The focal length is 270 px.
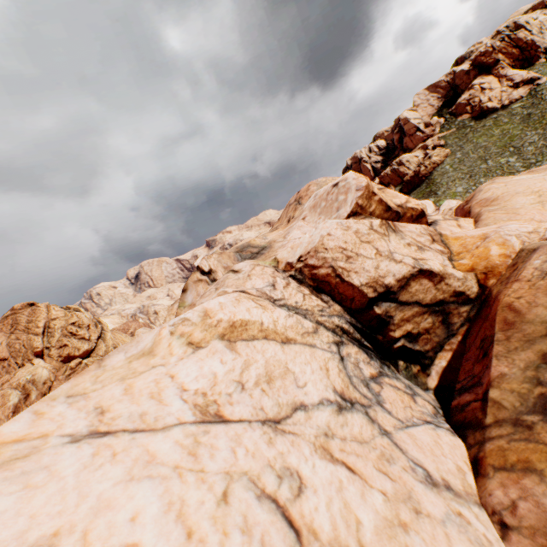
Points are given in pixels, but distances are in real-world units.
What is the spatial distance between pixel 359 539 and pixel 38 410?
6937 mm

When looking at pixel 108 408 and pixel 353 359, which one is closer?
pixel 108 408

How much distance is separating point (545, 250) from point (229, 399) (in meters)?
12.7

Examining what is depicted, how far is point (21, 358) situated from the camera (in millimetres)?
49562

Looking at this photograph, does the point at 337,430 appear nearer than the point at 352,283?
Yes

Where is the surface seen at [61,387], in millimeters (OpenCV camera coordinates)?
(-5042, 2720, 6520)

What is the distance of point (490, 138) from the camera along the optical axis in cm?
5472

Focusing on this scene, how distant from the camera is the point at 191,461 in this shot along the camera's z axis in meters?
5.22

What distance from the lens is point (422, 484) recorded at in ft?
22.0

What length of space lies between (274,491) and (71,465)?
3662 millimetres

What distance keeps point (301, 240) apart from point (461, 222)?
12.7 metres

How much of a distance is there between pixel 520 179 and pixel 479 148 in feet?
142

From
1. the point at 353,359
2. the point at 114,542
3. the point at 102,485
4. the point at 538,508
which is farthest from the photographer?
the point at 353,359

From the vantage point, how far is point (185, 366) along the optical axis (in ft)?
26.8

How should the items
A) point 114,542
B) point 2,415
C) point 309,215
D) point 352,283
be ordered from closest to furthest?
point 114,542 → point 352,283 → point 309,215 → point 2,415

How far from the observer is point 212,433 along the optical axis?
6062 mm

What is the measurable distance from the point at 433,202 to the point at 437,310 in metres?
48.6

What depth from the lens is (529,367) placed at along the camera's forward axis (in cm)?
814

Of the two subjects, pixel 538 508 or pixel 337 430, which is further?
pixel 337 430

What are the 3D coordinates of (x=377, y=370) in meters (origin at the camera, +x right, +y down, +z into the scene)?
(4.45, 4.15, 11.71)

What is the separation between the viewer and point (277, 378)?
8625 millimetres

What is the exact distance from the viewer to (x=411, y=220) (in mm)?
18312

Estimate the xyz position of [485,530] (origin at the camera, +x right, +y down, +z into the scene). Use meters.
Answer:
(4.54, 5.51, 5.87)
